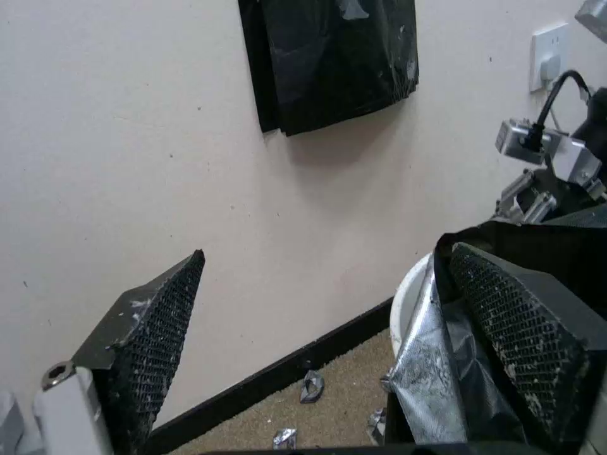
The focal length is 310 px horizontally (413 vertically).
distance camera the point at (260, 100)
0.520 meters
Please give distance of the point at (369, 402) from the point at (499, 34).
0.604 meters
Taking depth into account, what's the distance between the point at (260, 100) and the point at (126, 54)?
0.204 meters
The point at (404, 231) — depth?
0.683 meters
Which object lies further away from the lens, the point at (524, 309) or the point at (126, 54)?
the point at (126, 54)
